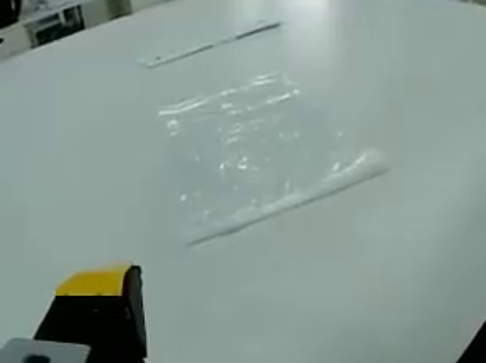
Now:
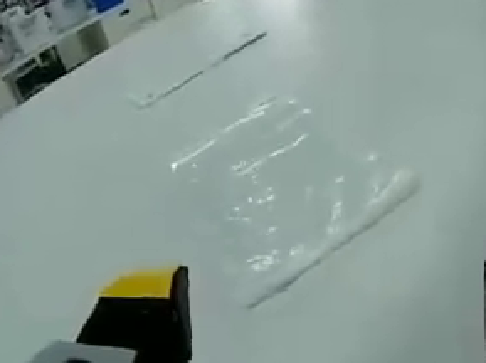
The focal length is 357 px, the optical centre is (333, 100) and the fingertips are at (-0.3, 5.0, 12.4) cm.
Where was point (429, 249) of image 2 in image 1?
[379, 225]
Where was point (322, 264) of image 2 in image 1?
[272, 220]
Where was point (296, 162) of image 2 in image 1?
[275, 131]
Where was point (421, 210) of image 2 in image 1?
[381, 190]
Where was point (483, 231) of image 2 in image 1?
[438, 219]
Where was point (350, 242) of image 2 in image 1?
[307, 205]
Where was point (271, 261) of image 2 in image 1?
[227, 211]
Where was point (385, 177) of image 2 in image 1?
[352, 157]
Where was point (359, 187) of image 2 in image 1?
[325, 160]
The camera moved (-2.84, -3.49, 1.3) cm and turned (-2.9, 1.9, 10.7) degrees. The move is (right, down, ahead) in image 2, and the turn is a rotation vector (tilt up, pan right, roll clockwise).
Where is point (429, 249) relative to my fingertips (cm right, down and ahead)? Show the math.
Match in image 1: (379, 225)
Lens distortion: too large to triangulate
Depth by eye ≈ 23.0 cm
Right of the camera ≈ 6.8 cm
Down from the camera ≈ 10.5 cm
From the fingertips = (right, down, depth) − fingertips = (6.8, 10.5, 23.0) − (-0.3, 5.0, 12.4) = (7.1, 5.5, 10.6) cm
Between the fingers? no
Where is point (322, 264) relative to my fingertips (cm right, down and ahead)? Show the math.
Match in image 1: (272, 220)
Lens distortion: too large to triangulate
Depth by eye ≈ 23.8 cm
Right of the camera ≈ -0.8 cm
Down from the camera ≈ 11.8 cm
From the fingertips = (right, down, depth) − fingertips = (-0.8, 11.8, 23.8) − (-0.3, 5.0, 12.4) = (-0.5, 6.8, 11.4) cm
Between the fingers? no
